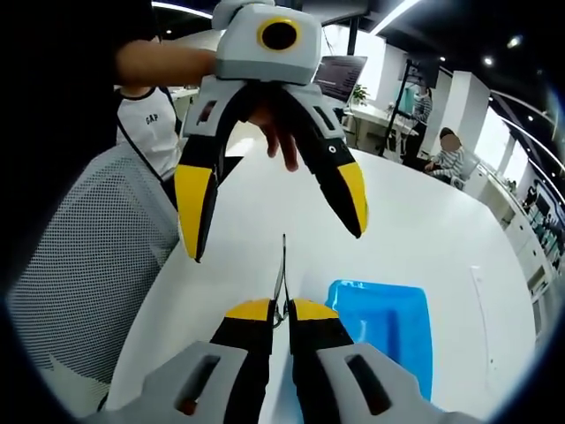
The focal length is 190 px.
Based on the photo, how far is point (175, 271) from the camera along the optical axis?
203 millimetres

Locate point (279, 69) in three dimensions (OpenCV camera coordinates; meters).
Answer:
(-0.003, -0.108, 0.107)

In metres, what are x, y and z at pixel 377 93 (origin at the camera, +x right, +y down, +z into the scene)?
(1.951, -2.562, 2.921)

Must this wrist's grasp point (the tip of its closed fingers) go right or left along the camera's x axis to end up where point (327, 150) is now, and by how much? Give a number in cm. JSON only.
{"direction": "right", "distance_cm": 2.6}

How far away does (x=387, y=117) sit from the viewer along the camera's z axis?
1.713 meters

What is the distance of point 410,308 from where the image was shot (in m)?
0.164

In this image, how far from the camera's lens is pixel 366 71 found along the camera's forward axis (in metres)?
2.692

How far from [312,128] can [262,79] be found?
5.6 cm

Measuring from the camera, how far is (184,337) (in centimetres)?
14.6

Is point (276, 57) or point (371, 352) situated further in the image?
point (276, 57)

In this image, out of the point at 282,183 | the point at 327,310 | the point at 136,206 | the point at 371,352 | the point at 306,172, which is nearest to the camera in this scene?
the point at 371,352

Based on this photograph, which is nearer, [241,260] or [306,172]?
[241,260]

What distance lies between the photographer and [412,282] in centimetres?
22.6

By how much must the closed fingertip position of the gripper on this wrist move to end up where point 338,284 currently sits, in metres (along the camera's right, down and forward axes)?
(0.048, 0.004, 0.038)

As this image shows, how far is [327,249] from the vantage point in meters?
0.263

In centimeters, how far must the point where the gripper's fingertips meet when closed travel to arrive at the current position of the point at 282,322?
7.6

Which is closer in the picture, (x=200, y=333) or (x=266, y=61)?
(x=266, y=61)

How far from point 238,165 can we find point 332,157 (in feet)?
1.100

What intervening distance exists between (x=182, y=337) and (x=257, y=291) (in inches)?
4.16

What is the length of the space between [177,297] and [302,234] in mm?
195

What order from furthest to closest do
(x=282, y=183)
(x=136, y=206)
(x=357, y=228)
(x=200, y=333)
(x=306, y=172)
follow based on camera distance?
(x=306, y=172) > (x=282, y=183) > (x=136, y=206) > (x=200, y=333) > (x=357, y=228)

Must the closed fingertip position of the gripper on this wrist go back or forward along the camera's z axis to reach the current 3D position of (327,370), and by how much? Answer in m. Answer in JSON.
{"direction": "back", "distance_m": 0.082}

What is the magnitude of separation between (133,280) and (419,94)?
82.05 inches

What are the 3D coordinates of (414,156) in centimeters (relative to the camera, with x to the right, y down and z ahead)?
(156.6, -70.9, 176.2)

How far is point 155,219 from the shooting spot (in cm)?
21.9

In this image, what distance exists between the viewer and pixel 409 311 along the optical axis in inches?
6.51

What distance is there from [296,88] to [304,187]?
253 mm
